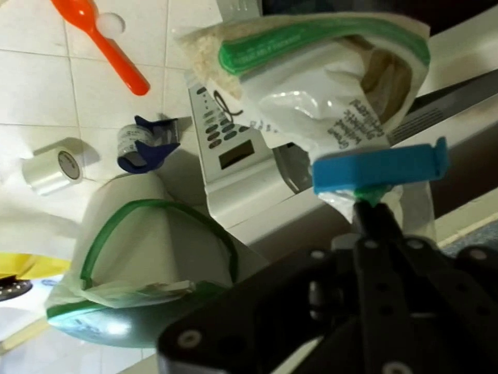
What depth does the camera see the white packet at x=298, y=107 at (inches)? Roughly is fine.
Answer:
6 in
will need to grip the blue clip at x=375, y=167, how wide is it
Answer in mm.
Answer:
15 mm
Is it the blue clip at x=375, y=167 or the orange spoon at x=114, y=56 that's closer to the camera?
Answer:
The blue clip
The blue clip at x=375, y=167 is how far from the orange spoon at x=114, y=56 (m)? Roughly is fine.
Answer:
0.43 m
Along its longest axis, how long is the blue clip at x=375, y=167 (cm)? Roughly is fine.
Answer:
5 cm
